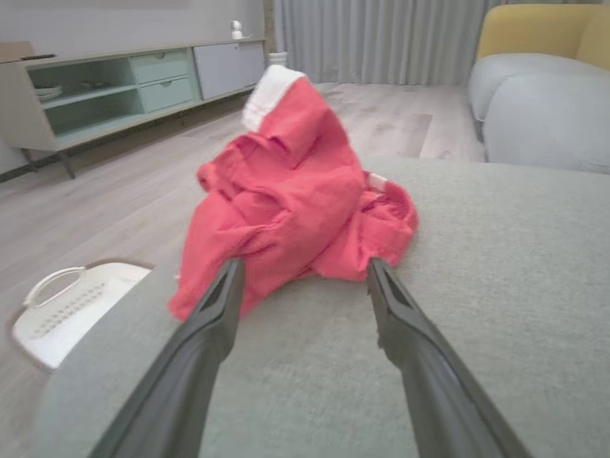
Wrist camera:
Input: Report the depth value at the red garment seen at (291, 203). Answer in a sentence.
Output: Measured from the camera, the red garment seen at (291, 203) is 7.4 inches away.
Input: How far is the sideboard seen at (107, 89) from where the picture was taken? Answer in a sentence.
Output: In camera coordinates, the sideboard seen at (107, 89) has a depth of 62.8 inches.
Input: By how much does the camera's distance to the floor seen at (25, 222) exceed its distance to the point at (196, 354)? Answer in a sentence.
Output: Along the optical axis, the floor seen at (25, 222) is offset behind the point at (196, 354) by 42.2 inches.
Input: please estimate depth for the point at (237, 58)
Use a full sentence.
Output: The camera's distance to the point at (237, 58) comes out to 94.1 inches.
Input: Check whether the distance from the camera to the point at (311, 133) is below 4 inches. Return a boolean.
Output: False
